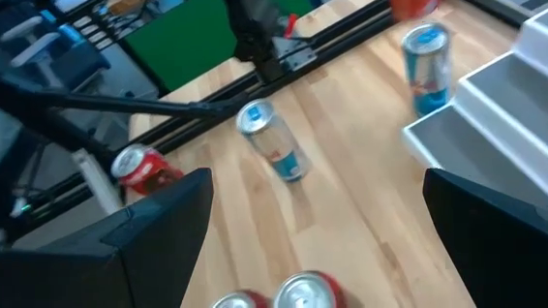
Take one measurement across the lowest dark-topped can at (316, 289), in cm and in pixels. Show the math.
Real span ≈ 5.3 cm
Edge pixels: (279, 289), (341, 289)
Apparent span = 341 - 279 = 62 px
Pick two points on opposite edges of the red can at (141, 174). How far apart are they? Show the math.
Real span ≈ 6.0 cm
Edge pixels: (131, 187), (159, 154)
Apparent span = √((159 - 131)² + (187 - 154)²) = 43 px
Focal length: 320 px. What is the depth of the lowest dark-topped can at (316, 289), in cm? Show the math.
Distance from the camera = focal length × real span / apparent span = 320 × 5.3 / 62 = 27.4 cm
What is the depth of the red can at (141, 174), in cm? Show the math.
Distance from the camera = focal length × real span / apparent span = 320 × 6.0 / 43 = 44.7 cm
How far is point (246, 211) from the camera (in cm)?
47.8
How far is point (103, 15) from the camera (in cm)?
149.3
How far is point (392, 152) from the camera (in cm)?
44.4
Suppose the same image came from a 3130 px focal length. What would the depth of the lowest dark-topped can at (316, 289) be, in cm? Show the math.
Distance from the camera = focal length × real span / apparent span = 3130 × 5.3 / 62 = 267.6 cm
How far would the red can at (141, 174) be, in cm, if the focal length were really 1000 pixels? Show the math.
Distance from the camera = focal length × real span / apparent span = 1000 × 6.0 / 43 = 139.5 cm
